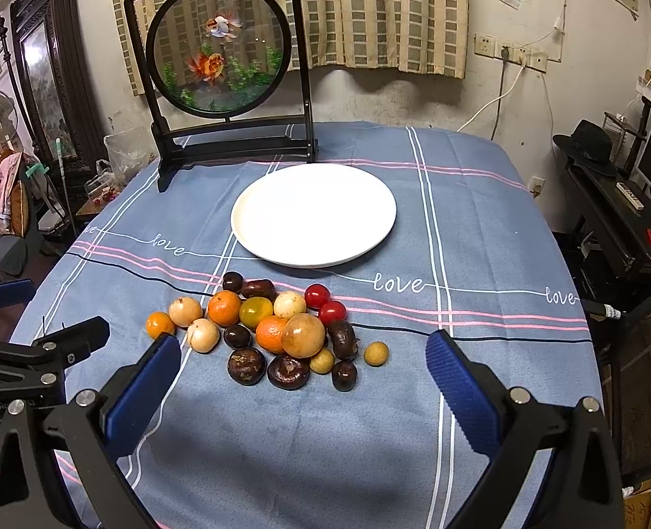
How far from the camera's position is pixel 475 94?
0.928 metres

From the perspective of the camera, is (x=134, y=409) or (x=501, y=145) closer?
(x=134, y=409)

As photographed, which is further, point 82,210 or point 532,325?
point 82,210

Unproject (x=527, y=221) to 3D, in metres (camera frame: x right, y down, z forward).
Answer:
(0.356, -0.069, 0.427)

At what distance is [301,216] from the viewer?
47.5 cm

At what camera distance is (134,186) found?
58.3cm

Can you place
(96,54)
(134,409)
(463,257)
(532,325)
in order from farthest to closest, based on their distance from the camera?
(96,54)
(463,257)
(532,325)
(134,409)

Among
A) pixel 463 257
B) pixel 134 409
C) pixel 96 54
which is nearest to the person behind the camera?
pixel 134 409

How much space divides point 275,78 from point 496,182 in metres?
0.469

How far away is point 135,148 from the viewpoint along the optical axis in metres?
1.034

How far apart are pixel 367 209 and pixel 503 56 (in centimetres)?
99.2

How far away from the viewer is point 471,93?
929mm

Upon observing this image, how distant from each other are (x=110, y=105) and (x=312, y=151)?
1445 mm

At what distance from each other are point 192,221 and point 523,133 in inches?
51.56

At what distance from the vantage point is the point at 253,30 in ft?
1.299

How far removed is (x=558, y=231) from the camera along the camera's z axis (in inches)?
51.12

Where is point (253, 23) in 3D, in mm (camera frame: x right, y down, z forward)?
(-119, -426, 385)

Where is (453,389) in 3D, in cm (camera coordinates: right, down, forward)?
(4.5, 4.4, 9.0)

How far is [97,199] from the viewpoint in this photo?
41.48 inches

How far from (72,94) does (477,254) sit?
5.839 ft

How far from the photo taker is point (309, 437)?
0.254m

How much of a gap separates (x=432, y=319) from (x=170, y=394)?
31.8 centimetres

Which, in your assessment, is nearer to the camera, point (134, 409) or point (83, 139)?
point (134, 409)
